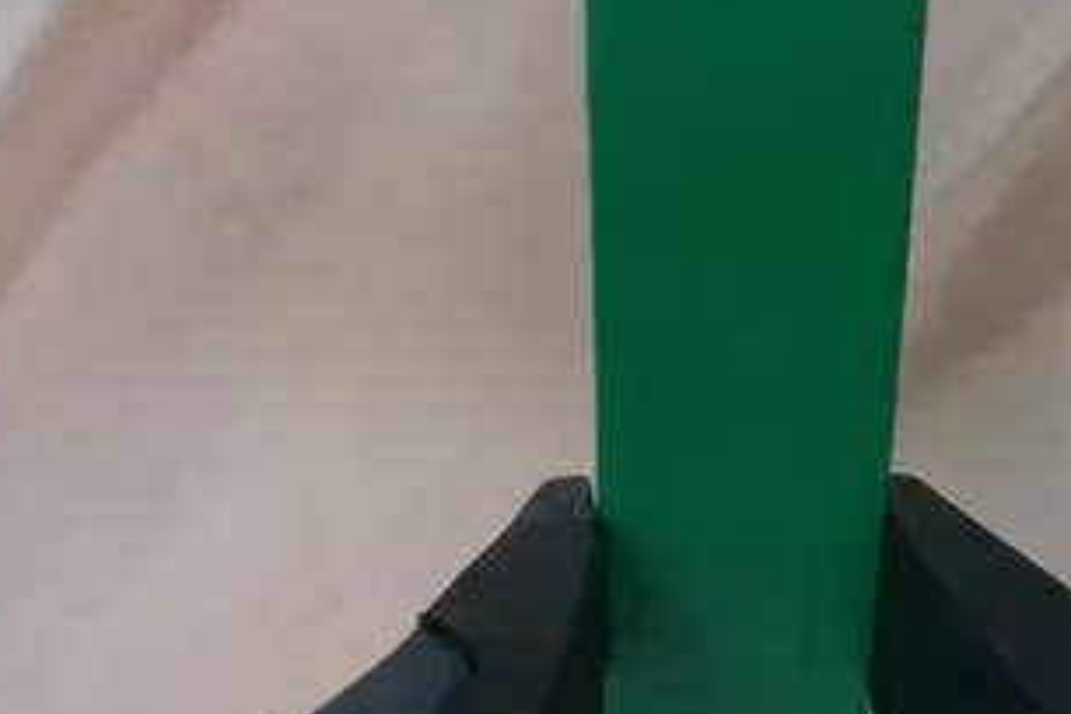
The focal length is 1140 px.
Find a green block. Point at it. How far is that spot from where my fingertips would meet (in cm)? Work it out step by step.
Where the fingertips would meet: at (736, 541), depth ≈ 11.0 cm
Green block: at (750, 29), depth ≈ 8.0 cm
Ahead = object depth − fingertip depth = 8.0 − 11.0 = -3.0 cm
Right of the fingertips ≈ -0.2 cm
Down from the fingertips ≈ -4.1 cm
Total distance = √(ahead² + right² + down²) = √((-3.0)² + (-0.2)² + (-4.1)²) = 5.1 cm
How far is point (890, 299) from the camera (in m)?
0.09
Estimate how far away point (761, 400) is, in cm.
9.0
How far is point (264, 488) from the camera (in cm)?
14.3
